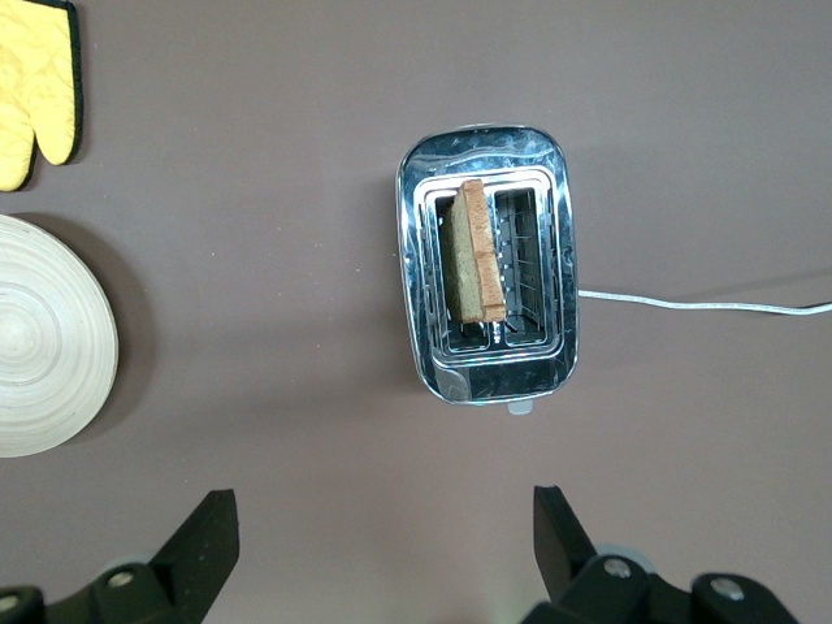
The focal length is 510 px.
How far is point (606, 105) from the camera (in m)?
0.596
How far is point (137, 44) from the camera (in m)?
0.593
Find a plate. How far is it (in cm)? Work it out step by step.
Position in the image: (59, 337)
Endpoints: (59, 241), (59, 443)
Size in pixels = 443 − 241 = 202 px
True size ≈ 26.2 cm
Distance = focal length × true size / size in pixels = 510 × 26.2 / 202 = 66.1 cm
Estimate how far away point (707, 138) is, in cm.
59.9
